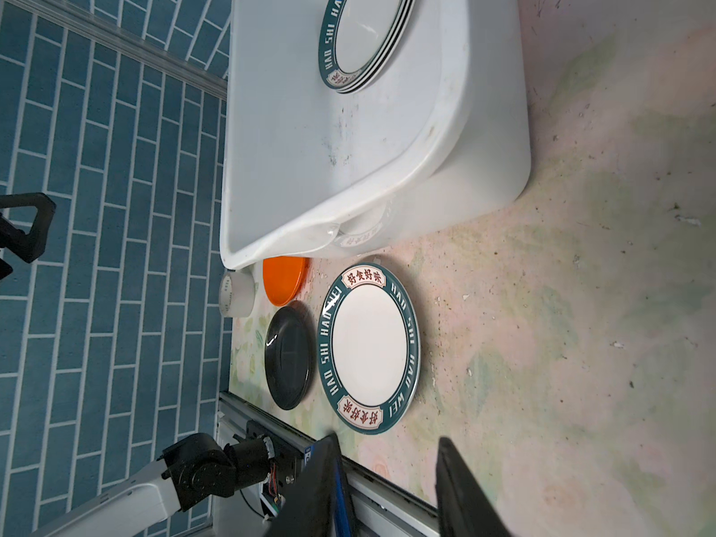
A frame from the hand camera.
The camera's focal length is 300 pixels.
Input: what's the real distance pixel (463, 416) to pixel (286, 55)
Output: approx 46.8 cm
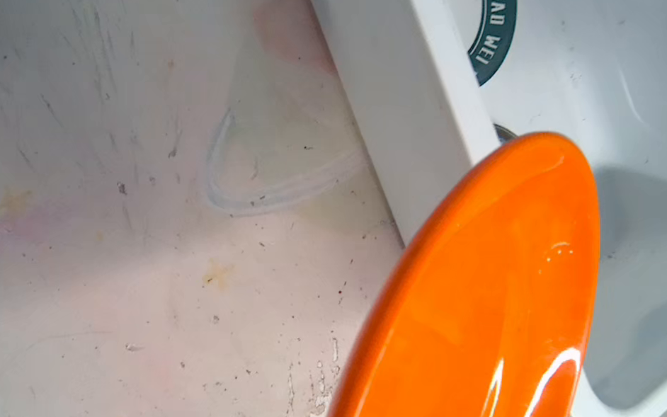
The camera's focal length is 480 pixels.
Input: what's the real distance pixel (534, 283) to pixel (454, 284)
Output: approx 4.1 cm
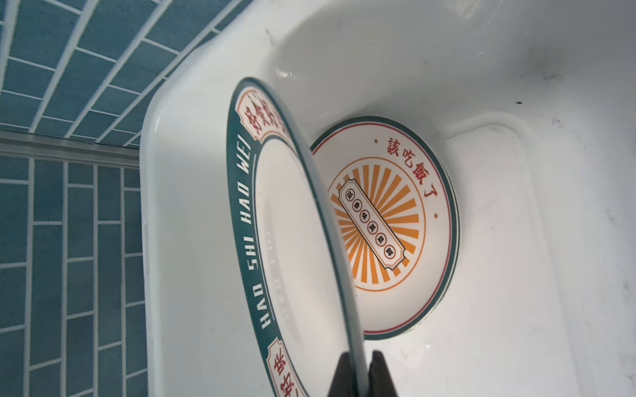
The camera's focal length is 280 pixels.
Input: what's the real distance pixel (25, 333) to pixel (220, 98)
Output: approx 56.7 cm
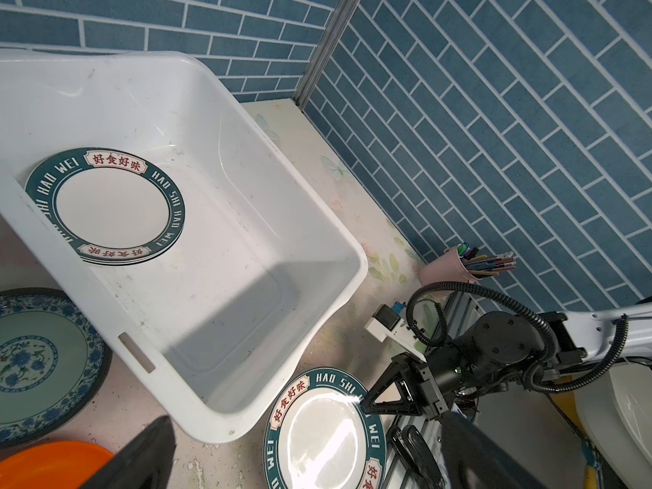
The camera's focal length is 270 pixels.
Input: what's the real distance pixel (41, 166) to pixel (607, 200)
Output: approx 97.7 cm
